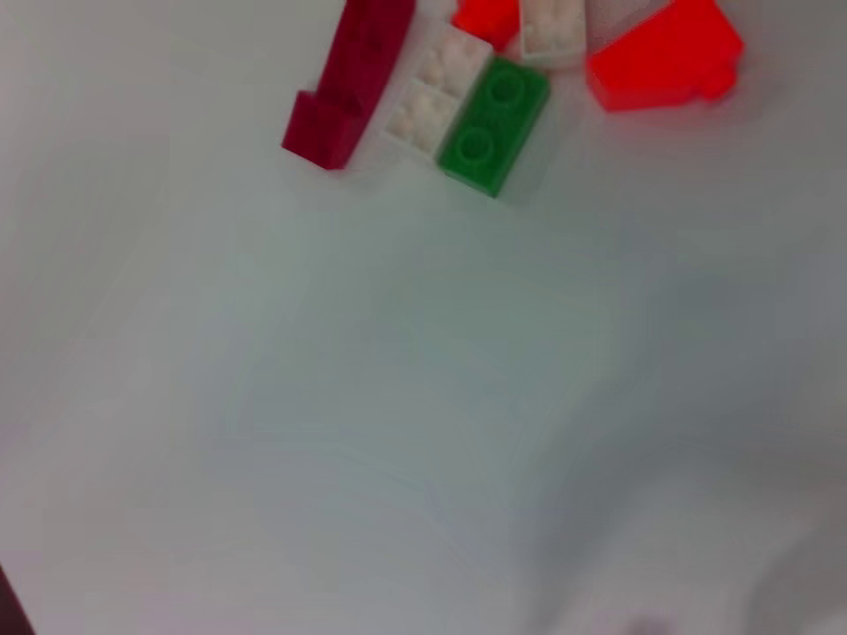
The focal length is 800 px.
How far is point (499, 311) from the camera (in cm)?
20.6
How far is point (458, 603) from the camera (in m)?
0.20
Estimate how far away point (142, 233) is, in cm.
22.9
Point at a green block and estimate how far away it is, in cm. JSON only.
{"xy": [486, 139], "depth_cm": 20.0}
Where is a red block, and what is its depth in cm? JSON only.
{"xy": [331, 118], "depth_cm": 20.8}
